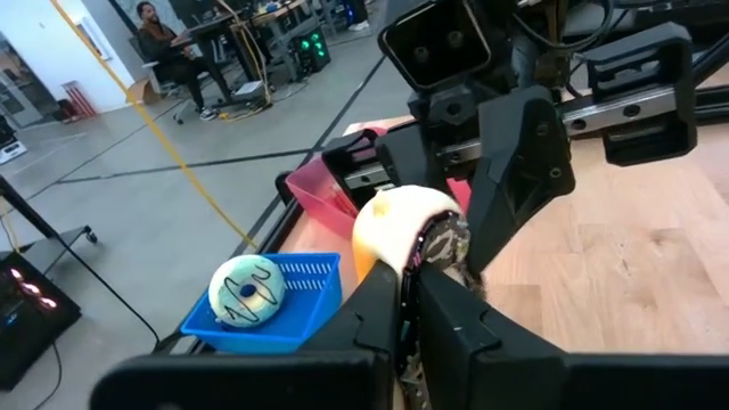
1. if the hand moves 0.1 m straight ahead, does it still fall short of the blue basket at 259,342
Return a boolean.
True
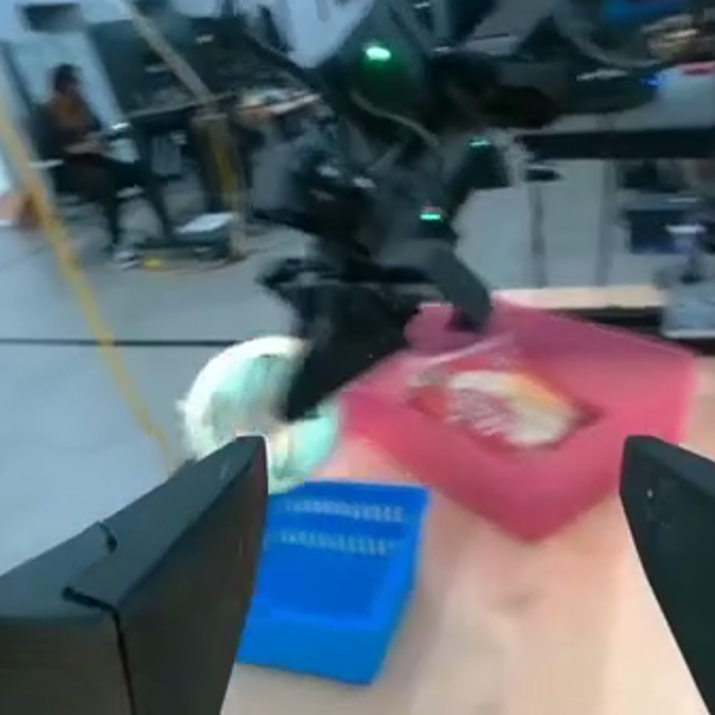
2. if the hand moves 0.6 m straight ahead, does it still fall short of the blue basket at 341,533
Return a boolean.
False
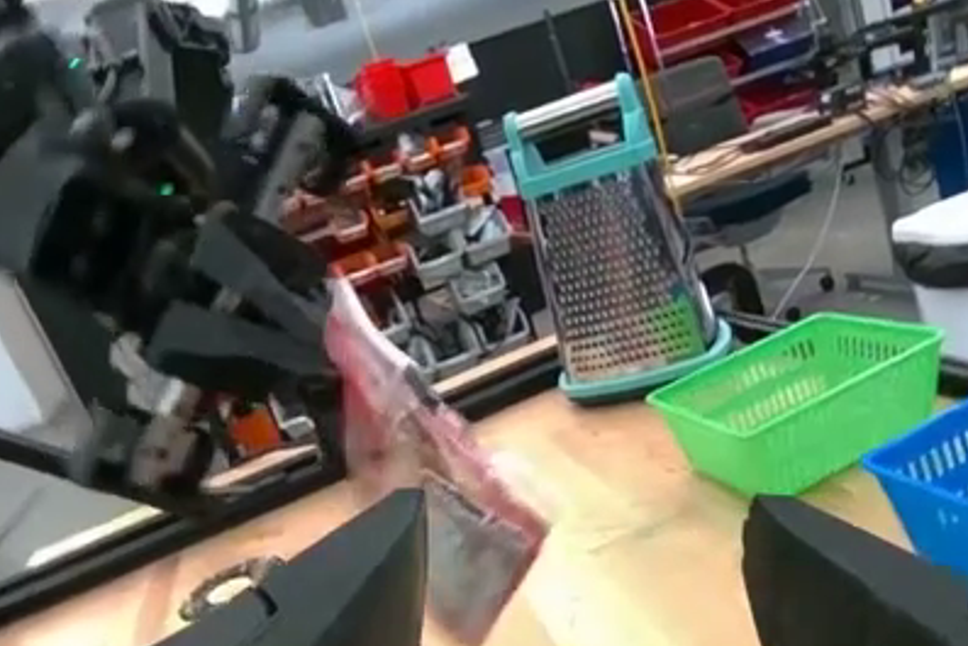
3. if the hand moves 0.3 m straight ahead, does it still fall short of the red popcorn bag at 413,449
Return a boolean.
False
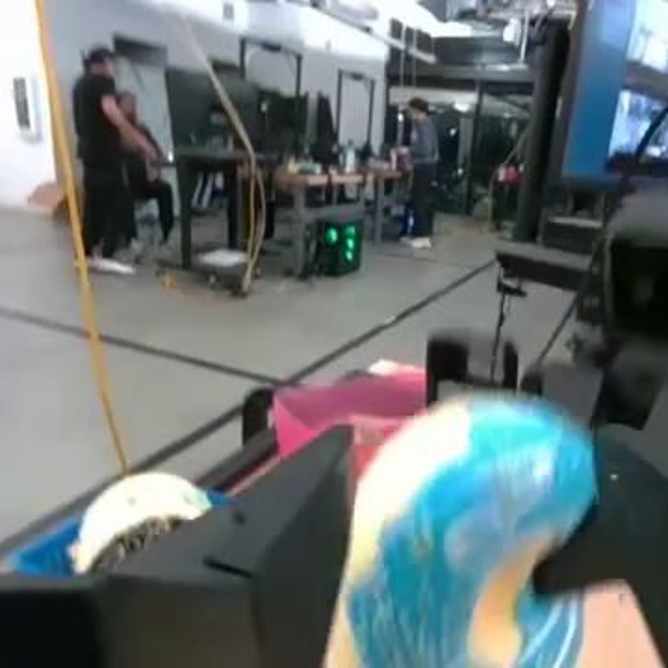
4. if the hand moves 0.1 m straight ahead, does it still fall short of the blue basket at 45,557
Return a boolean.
True
